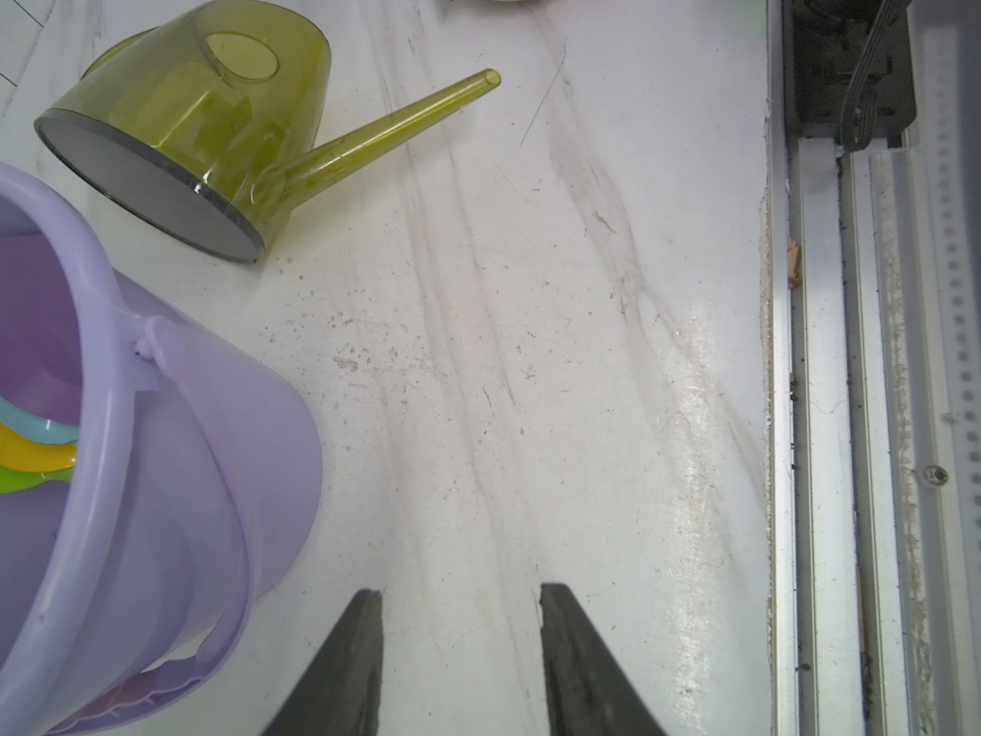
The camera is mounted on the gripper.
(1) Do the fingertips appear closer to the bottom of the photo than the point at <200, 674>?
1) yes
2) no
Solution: 2)
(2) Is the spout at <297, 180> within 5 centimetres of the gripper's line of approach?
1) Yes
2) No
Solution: 2)
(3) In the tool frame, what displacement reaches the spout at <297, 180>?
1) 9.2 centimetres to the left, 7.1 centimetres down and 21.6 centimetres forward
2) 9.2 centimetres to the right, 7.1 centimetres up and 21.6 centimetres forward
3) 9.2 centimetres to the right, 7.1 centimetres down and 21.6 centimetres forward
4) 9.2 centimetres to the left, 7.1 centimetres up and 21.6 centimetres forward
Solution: 4)
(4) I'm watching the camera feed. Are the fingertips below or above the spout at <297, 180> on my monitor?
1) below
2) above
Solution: 1)
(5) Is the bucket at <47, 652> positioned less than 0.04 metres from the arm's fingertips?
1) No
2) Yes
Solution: 1)
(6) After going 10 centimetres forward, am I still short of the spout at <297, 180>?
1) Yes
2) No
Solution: 1)
